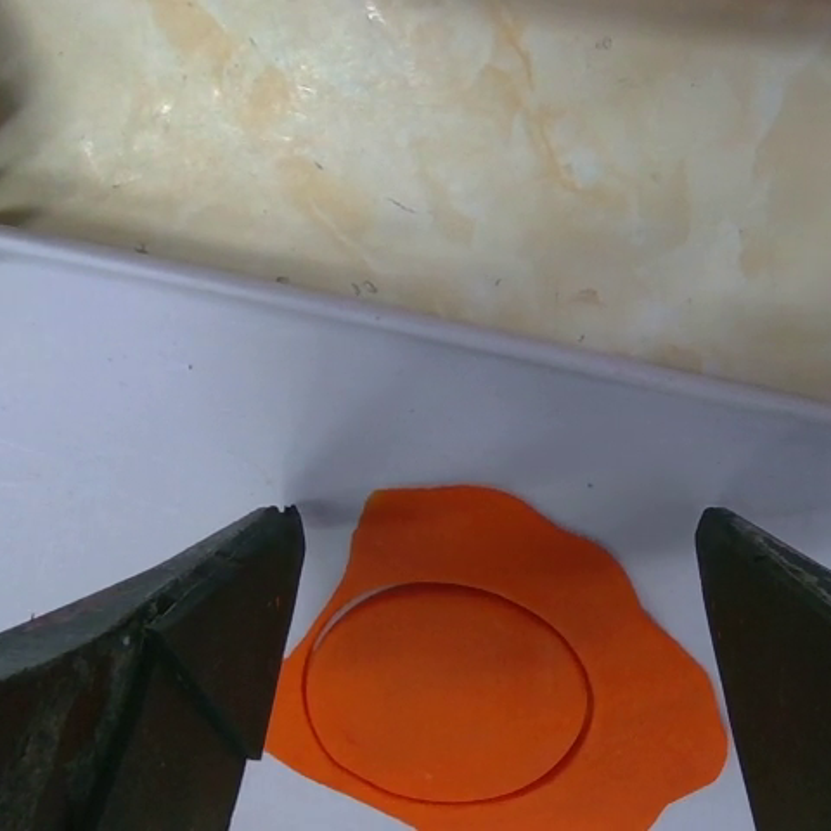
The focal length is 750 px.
**Quick one: depth of the pale lilac plastic board at (82, 397) in millimetres? A rough figure will do. Digits only.**
146

**Is the pale lilac plastic board at (82, 397) to your left, gripper-wise? Answer yes or no.**
Yes

